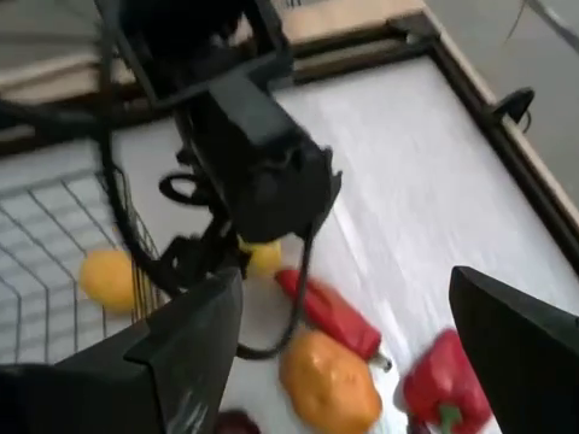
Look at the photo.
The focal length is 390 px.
Question: Is the yellow lemon at <105, 269>'s width under 40 mm?
Answer: Nope.

Question: Camera distance of the yellow lemon at <105, 269>?
Answer: ~373 mm.

Question: What is the depth value of the red bell pepper at <445, 398>?
Answer: ~294 mm.

Question: I need the actual distance from the yellow lemon at <105, 269> to the red bell pepper at <445, 398>, not the on-screen one.
Answer: ~322 mm.

